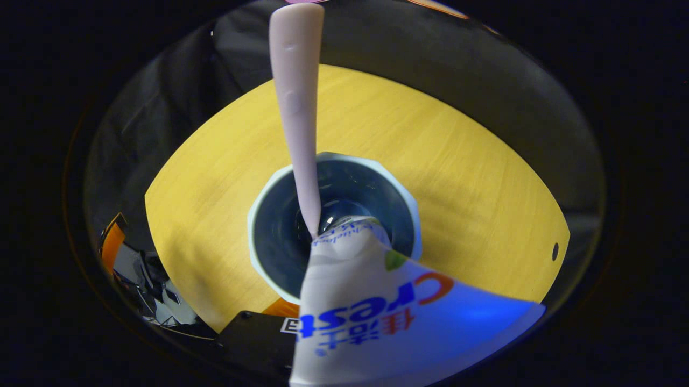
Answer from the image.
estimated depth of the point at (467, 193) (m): 0.193
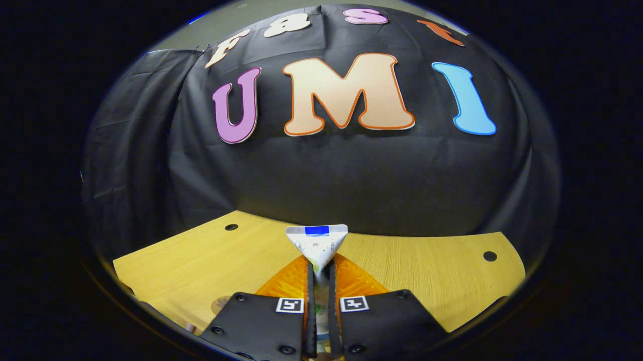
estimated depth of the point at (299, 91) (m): 0.386
